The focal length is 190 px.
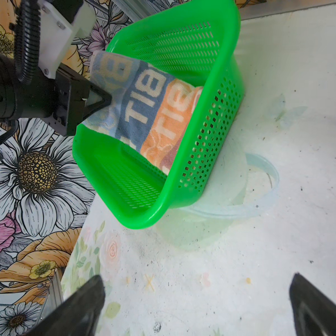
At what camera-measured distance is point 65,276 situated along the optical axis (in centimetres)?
57.3

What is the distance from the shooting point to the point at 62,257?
63.0 centimetres

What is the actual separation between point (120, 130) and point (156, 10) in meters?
0.356

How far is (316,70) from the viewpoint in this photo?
195mm

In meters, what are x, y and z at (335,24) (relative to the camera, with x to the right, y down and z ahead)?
(0.188, -0.151, 0.192)

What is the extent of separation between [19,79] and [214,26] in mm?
214

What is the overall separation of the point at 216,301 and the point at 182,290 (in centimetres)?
5.7

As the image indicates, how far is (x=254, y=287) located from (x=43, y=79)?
31.6 centimetres

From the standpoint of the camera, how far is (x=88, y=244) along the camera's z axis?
0.514 m

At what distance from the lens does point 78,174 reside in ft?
1.884

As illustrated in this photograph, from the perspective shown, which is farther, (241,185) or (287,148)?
(241,185)

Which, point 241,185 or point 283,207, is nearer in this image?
point 283,207

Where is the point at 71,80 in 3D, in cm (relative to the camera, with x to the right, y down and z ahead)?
(-10.4, -9.0, 23.4)

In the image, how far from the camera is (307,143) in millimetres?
183

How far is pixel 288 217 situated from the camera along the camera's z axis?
0.588 ft

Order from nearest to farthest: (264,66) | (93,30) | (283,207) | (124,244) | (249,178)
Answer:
(283,207) < (249,178) < (264,66) < (124,244) < (93,30)

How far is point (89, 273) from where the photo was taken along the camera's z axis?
0.470 meters
